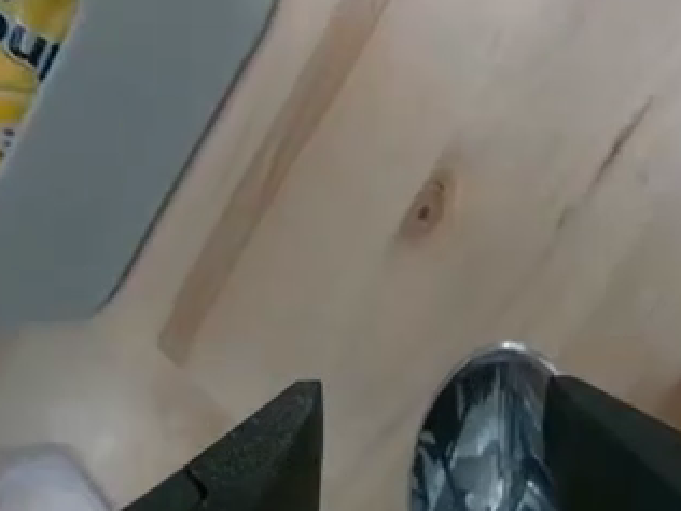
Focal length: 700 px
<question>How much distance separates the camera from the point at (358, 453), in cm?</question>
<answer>approx. 15.1 centimetres</answer>
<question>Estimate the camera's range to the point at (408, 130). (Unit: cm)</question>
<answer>approx. 15.5 centimetres</answer>
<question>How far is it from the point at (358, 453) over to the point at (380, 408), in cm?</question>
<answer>approx. 1.1 centimetres</answer>
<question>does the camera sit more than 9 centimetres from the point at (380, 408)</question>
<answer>yes</answer>
